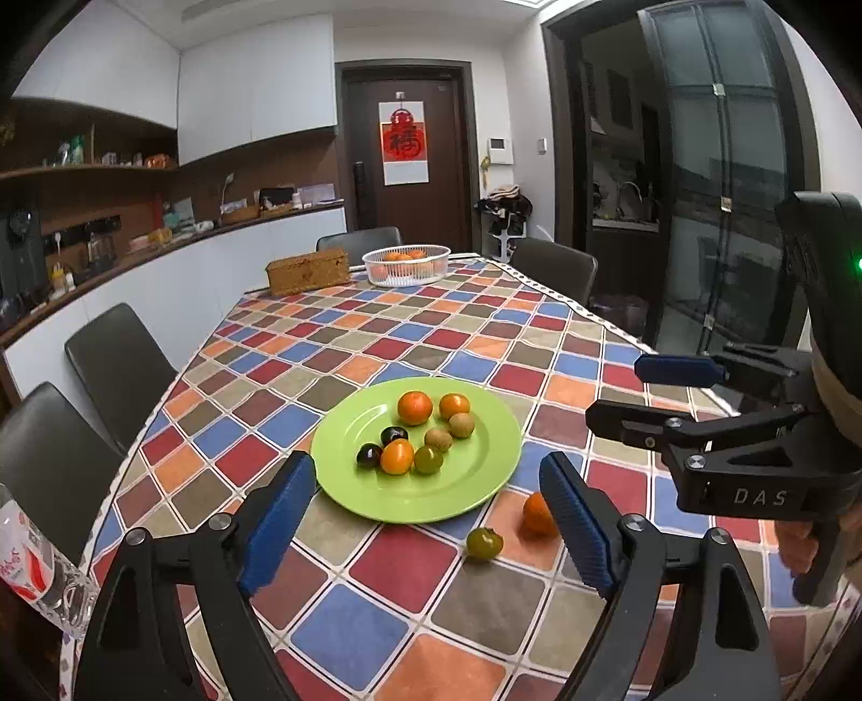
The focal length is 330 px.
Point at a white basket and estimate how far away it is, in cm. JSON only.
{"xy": [407, 265], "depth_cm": 85.4}
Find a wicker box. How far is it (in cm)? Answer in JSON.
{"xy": [308, 270], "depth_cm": 91.7}
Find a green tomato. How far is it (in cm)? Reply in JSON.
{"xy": [483, 542], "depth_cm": 22.3}
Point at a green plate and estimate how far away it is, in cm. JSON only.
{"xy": [474, 485], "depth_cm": 28.3}
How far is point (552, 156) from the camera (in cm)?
163.3
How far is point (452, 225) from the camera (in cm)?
242.8
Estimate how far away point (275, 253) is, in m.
1.768
